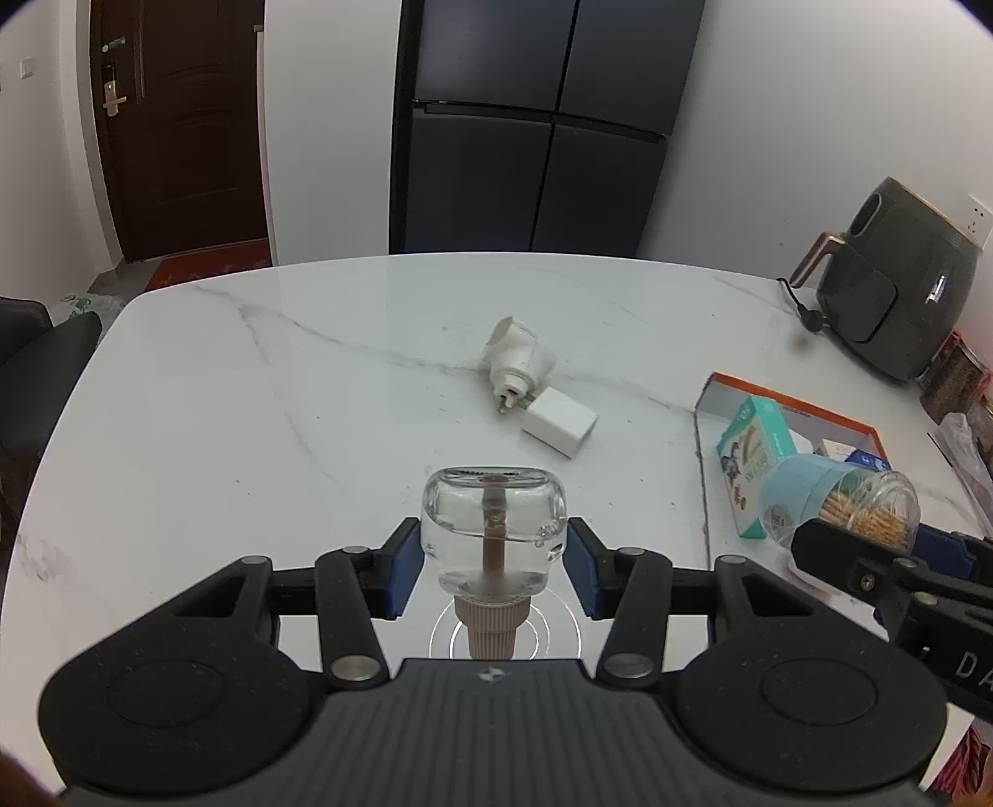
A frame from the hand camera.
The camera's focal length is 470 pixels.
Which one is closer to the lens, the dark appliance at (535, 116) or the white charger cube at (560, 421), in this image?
The white charger cube.
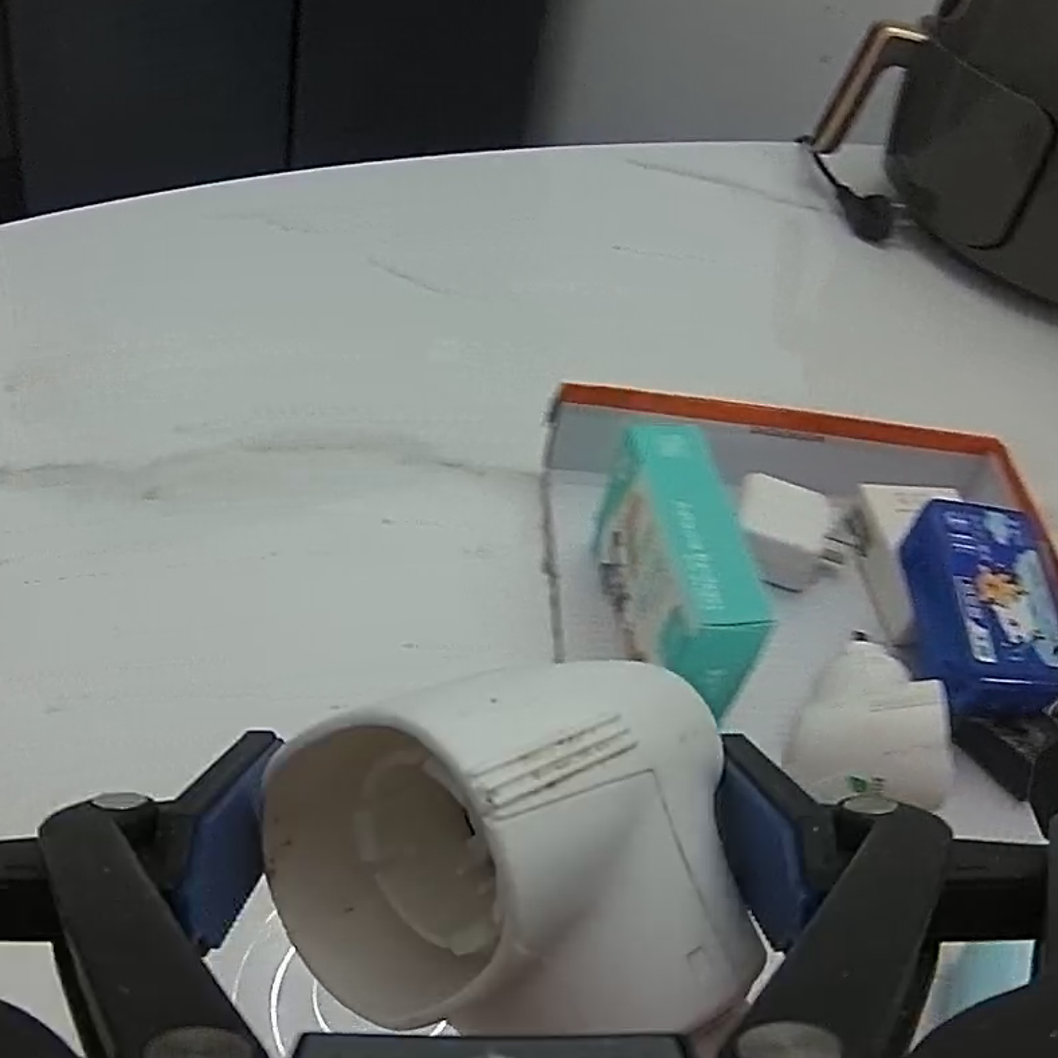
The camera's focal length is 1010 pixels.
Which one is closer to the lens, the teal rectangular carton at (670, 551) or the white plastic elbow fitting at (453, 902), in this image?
The white plastic elbow fitting.
